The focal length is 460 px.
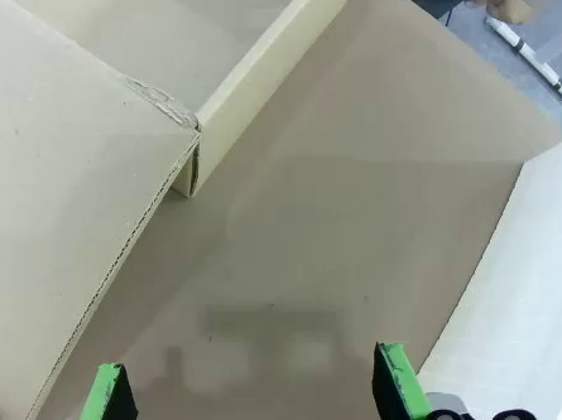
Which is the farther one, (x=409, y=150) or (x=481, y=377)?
(x=409, y=150)

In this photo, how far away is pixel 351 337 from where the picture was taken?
0.25 meters

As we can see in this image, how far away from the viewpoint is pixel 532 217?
22.5cm

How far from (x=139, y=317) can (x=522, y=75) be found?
1.20m

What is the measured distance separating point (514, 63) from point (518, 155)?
1.02 metres

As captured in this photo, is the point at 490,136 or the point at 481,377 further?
the point at 490,136

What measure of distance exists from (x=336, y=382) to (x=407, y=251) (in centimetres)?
8.4

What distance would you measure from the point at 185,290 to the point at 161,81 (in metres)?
0.12

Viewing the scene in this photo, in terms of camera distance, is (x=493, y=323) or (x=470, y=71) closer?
(x=493, y=323)

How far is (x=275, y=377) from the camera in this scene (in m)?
0.24

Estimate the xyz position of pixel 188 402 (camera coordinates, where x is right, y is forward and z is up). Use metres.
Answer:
(-0.050, 0.238, -0.108)

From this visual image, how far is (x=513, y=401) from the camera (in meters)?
0.15

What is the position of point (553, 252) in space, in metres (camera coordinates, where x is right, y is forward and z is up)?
(0.124, 0.184, -0.019)

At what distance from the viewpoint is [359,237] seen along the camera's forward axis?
258mm

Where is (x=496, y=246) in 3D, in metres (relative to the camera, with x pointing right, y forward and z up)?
(0.127, 0.250, -0.021)

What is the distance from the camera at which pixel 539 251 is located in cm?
19.8

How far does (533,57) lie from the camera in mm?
1070

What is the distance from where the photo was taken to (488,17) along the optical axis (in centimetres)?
110.1

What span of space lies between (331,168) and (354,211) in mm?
28

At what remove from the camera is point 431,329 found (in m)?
0.25

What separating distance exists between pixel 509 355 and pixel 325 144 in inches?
6.09
